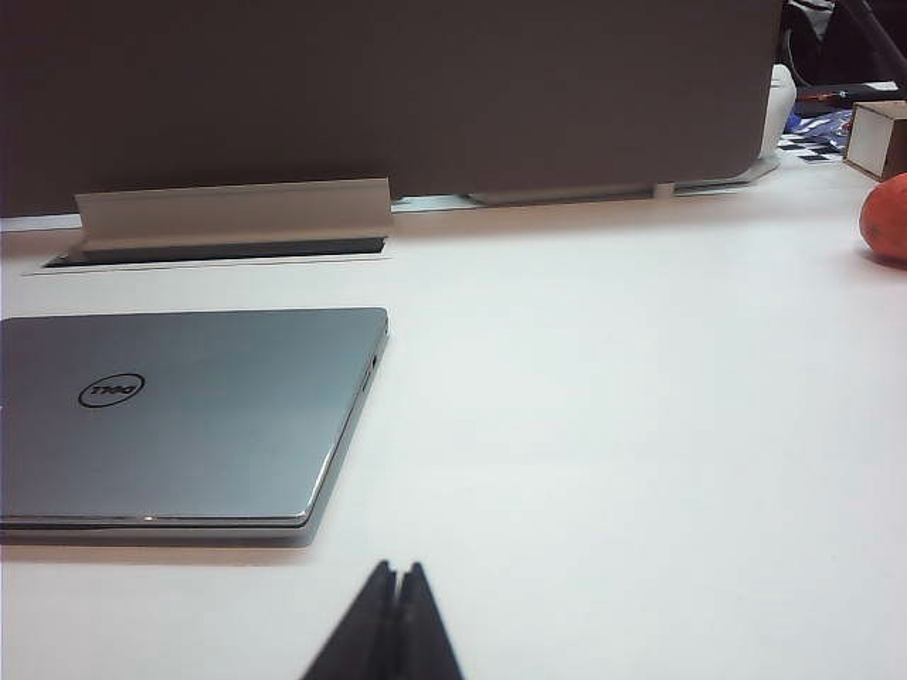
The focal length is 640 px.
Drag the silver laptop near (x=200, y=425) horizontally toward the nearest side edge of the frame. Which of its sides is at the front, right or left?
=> left
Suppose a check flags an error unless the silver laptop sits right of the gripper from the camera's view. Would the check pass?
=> no
